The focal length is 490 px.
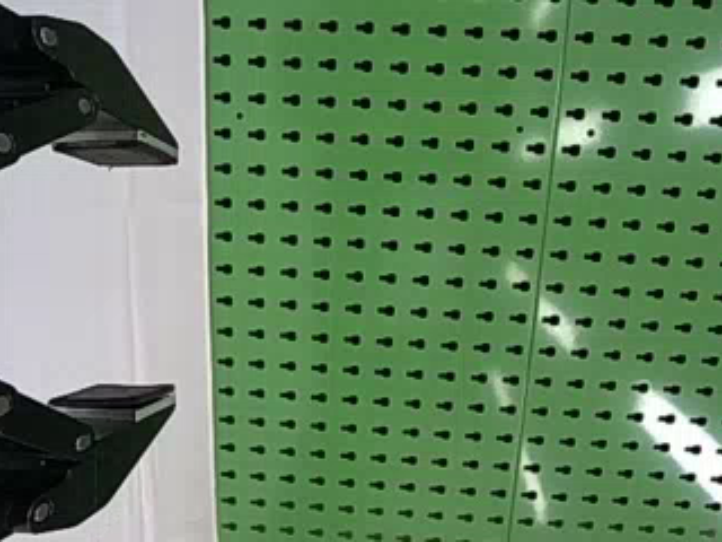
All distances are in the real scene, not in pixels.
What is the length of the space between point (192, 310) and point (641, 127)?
0.688 m

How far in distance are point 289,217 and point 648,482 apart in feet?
2.303

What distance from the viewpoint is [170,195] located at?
24.94 inches

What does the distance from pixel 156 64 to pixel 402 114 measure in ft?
1.052

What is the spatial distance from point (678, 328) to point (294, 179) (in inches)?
24.19

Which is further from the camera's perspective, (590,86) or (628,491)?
(628,491)

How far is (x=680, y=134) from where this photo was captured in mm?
656

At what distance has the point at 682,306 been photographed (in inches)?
27.45

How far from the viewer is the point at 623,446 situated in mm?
742

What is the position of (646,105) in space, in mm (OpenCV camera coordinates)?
(396, -231, 654)

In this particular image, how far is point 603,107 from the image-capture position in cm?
66.1

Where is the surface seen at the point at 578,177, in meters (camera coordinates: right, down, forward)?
(0.311, -0.134, 0.681)

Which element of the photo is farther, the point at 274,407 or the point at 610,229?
the point at 274,407

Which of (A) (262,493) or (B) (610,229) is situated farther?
(A) (262,493)

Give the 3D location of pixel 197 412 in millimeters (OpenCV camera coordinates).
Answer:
(-251, 217, 758)

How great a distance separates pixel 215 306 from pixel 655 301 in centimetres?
66.6

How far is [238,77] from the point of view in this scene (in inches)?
27.52

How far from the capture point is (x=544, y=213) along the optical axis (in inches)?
27.33

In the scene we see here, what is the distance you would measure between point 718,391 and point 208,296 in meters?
0.797

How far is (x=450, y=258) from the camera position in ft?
2.359

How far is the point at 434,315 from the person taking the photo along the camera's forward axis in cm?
73.6
